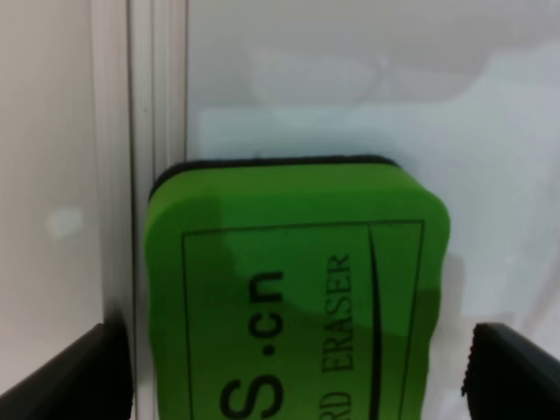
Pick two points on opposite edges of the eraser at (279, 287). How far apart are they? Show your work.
Physical span: about 5.3 cm
Edges: (149, 287), (440, 287)
Apparent span = 440 - 149 = 291 px
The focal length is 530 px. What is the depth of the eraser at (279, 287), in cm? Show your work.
Distance = focal length * physical span / apparent span = 530 * 5.3 / 291 = 9.7 cm
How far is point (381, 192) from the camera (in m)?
0.09
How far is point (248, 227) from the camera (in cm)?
8.9
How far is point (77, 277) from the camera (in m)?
0.11
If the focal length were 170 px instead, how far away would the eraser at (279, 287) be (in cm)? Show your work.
Distance = focal length * physical span / apparent span = 170 * 5.3 / 291 = 3.1 cm
